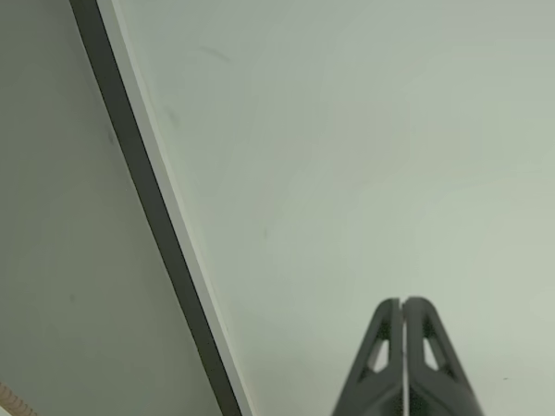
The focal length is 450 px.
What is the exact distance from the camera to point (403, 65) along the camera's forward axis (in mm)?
625

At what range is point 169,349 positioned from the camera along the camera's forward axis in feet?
2.75

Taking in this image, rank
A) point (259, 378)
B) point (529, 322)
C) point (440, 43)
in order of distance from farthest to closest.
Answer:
point (259, 378), point (529, 322), point (440, 43)

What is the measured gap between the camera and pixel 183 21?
0.70m

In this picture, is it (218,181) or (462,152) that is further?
(218,181)

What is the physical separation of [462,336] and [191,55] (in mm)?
619

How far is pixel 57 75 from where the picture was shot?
2.310 feet

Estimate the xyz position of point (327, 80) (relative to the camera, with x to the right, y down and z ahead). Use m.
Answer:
(0.073, -0.178, 0.664)

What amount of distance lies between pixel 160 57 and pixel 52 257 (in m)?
0.31

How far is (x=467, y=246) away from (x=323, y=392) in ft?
1.39

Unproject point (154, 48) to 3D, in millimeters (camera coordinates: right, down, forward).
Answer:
(-165, -221, 727)

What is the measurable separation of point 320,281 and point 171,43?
0.42 m

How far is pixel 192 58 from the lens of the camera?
0.71 m

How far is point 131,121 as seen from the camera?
0.77 meters

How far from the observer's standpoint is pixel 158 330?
32.27 inches

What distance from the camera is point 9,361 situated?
572 mm

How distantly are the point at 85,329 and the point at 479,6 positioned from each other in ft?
2.24

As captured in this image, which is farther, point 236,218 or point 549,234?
point 236,218

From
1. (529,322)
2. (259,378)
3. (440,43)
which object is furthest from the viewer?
(259,378)

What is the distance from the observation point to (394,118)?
652mm

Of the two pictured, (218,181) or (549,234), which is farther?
(218,181)

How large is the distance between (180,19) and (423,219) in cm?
44.2

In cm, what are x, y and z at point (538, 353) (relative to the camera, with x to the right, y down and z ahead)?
(46.1, 25.6, 70.1)
